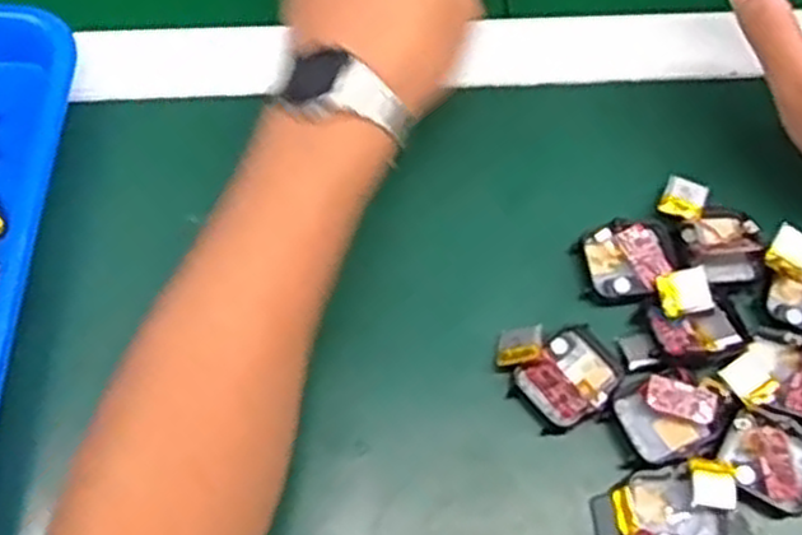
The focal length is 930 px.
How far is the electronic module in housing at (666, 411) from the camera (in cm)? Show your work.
Endpoints: (611, 405), (736, 405)
True span: about 5.6 cm
Apparent span = 736 - 611 = 125 px
Distance from the camera = focal length * true span / apparent span = 930 * 5.6 / 125 = 41.7 cm
